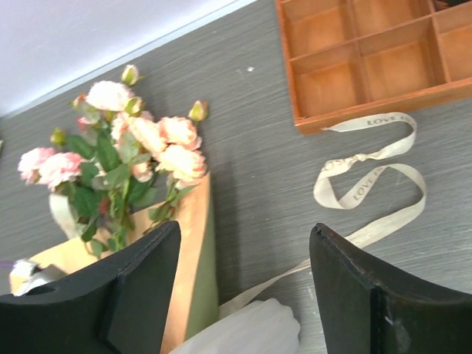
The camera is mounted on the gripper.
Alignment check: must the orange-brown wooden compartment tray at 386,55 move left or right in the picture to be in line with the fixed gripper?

left

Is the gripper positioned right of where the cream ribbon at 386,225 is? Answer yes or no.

no

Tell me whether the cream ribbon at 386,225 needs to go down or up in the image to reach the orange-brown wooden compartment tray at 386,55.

up

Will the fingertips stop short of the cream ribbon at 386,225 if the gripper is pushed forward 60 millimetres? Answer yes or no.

yes

